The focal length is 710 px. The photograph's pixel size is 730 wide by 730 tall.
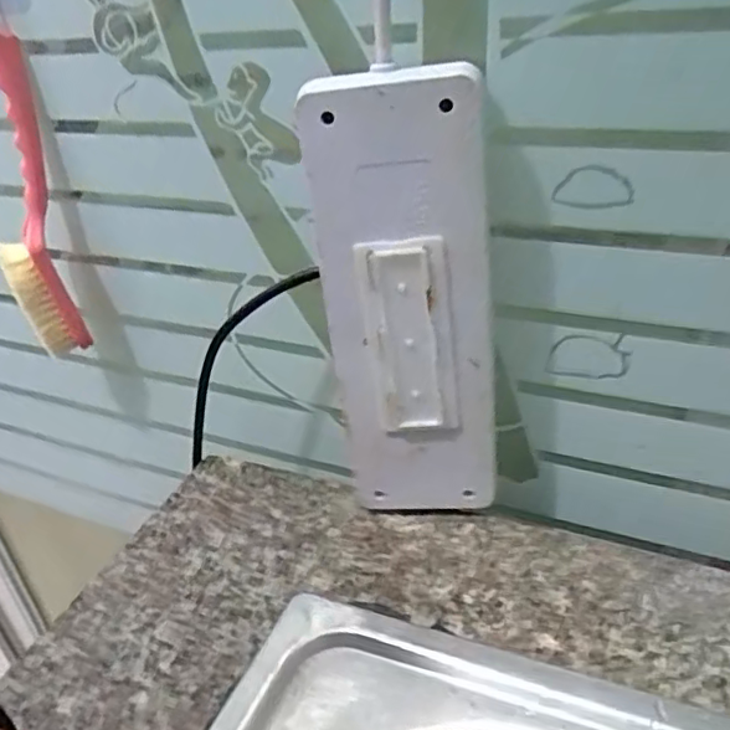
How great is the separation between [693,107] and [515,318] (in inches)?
4.99

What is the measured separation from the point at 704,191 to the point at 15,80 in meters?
0.368

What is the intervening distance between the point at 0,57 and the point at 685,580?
0.454 m

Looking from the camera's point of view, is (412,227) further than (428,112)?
Yes

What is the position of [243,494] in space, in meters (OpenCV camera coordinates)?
(-0.071, 0.076, 0.416)

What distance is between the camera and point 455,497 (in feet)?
1.247

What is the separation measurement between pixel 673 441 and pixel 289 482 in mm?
212

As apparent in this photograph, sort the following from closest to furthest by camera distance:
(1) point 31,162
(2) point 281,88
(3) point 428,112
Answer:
1. (3) point 428,112
2. (2) point 281,88
3. (1) point 31,162

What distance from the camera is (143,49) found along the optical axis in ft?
1.205

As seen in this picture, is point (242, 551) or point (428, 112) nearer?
point (428, 112)

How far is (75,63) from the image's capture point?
39.3cm

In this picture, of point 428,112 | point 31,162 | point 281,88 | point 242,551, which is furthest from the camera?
point 31,162

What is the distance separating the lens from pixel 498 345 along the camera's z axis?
0.367m

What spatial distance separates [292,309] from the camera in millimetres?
411

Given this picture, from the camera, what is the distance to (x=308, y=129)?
11.56 inches

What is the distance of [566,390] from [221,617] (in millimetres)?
205

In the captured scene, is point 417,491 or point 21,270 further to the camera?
point 21,270

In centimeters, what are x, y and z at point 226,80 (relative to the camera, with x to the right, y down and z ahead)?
(-7.0, -14.4, 35.6)

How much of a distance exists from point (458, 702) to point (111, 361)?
0.346 metres

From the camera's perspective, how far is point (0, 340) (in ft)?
1.845

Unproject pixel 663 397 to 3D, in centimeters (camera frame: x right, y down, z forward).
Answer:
(14.5, 1.6, 34.4)

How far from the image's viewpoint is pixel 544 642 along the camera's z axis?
0.313 metres

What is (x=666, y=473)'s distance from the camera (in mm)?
363
